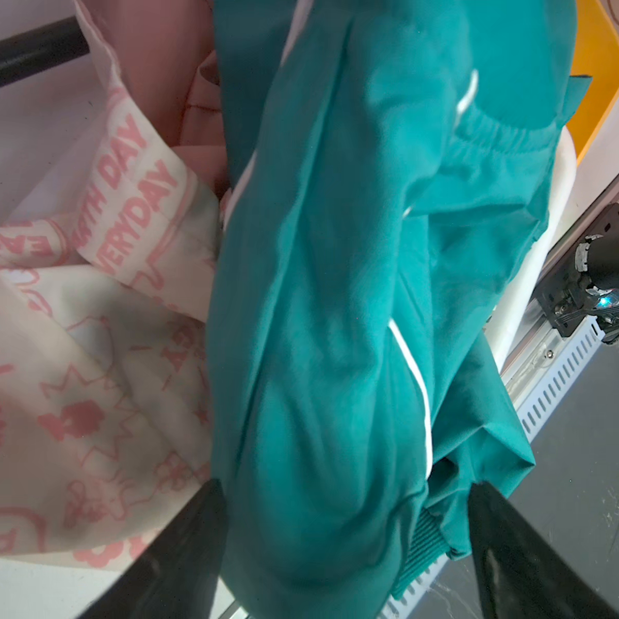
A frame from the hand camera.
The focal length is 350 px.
Looking at the wrist camera feed, what's the up/down separation between the pink-and-cream printed jacket at (x=8, y=349) and the gripper's pointing line?
=> up: 2.7 centimetres
Would the hand remain short of the pink-and-cream printed jacket at (x=8, y=349) following a 4 centimetres forward move along its axis? Return a boolean.
=> false
Is the pink-and-cream printed jacket at (x=8, y=349) rightward of where the gripper currently is? Return a boolean.
=> false
